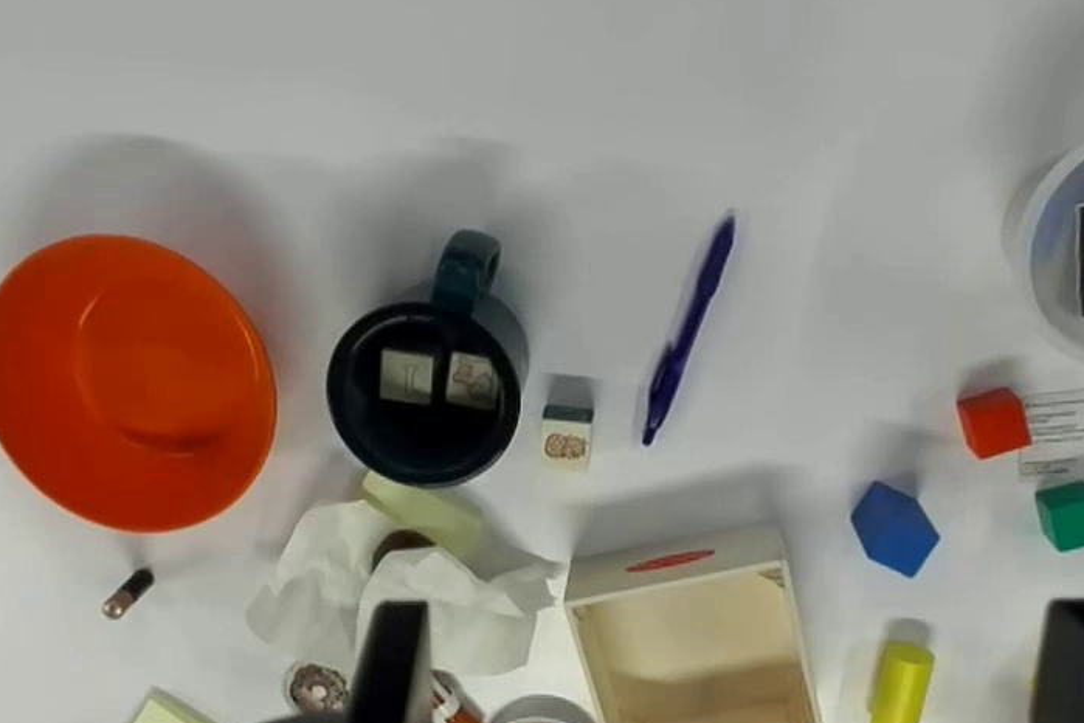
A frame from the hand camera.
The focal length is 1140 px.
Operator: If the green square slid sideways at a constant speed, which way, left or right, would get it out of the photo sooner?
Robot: Right
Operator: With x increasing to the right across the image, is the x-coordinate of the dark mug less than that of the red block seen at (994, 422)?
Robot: Yes
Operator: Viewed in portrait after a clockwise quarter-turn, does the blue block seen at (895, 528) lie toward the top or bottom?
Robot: Bottom
